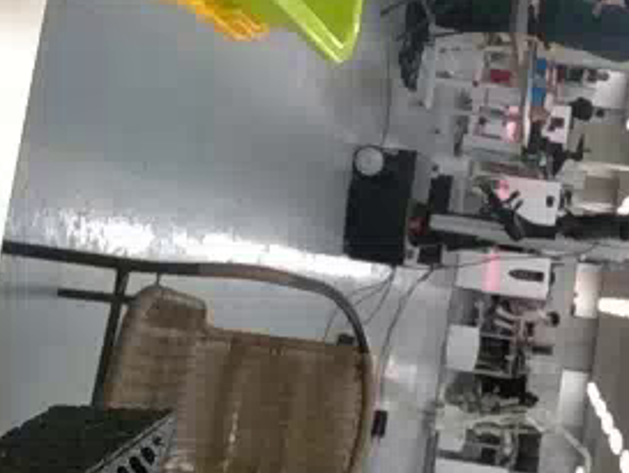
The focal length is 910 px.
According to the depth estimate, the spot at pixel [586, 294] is 937 cm from the camera.
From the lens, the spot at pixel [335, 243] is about 454 cm away.
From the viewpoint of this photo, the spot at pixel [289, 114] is 358 cm away.
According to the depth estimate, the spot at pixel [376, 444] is 644 cm from the camera.
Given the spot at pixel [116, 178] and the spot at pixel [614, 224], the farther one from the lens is the spot at pixel [614, 224].
